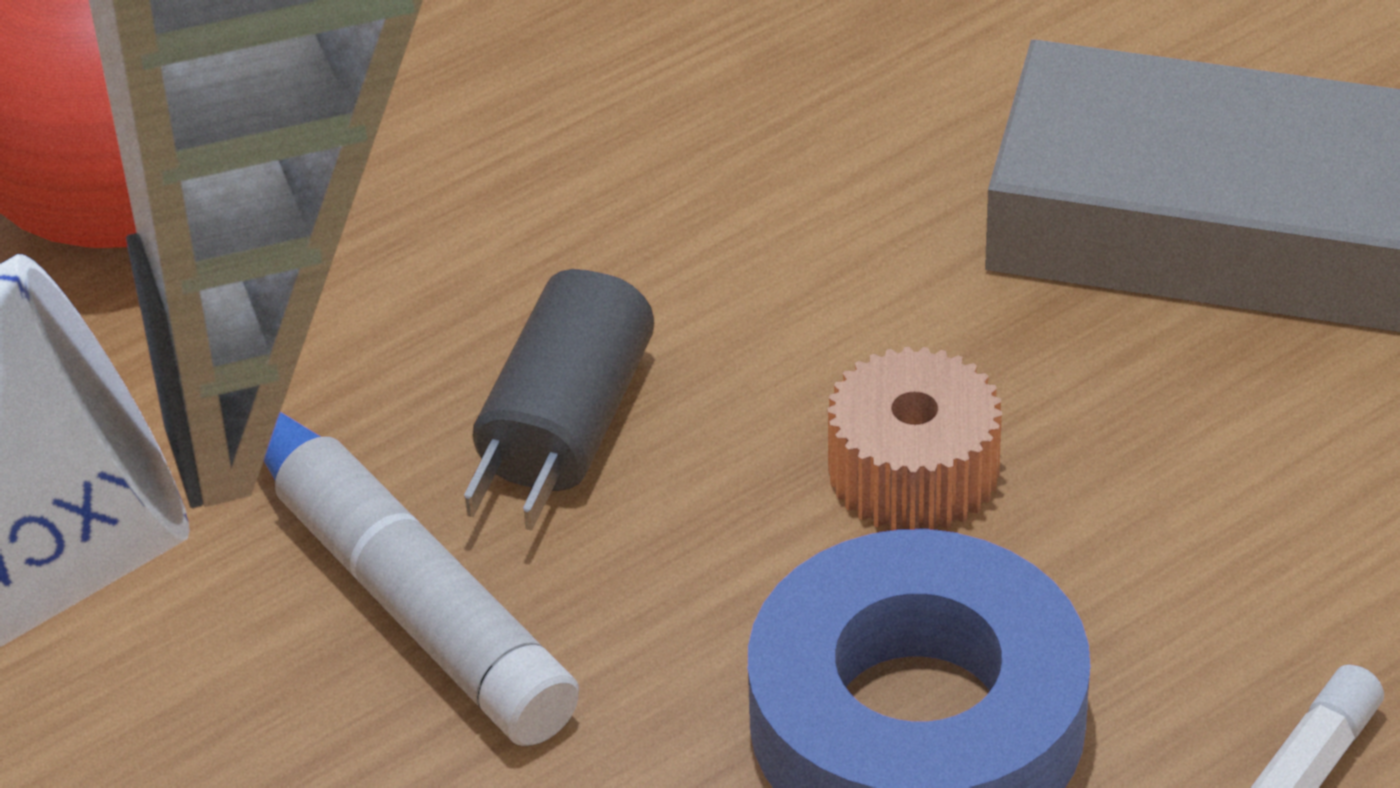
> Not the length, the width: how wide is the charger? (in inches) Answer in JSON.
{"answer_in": 1.0}
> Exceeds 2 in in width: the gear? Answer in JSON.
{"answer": false}
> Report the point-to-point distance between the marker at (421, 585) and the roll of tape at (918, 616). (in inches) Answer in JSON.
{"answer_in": 3.8}
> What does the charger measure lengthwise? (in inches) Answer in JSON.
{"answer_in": 1.9}
